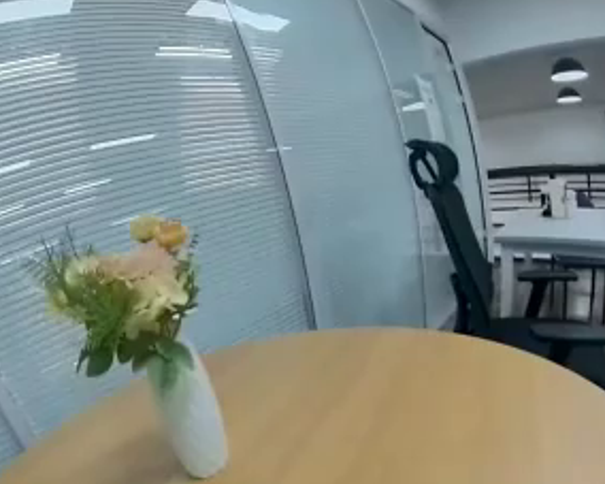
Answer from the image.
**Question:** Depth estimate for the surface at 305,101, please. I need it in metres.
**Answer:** 1.435 metres.

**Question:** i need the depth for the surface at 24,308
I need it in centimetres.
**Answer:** 54.8 centimetres.

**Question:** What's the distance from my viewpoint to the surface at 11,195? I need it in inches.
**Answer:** 22.4 inches.

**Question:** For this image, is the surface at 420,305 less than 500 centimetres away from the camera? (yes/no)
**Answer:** Yes.

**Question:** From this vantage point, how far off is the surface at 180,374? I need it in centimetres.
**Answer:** 28.3 centimetres.

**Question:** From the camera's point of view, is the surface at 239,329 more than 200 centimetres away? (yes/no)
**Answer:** No.

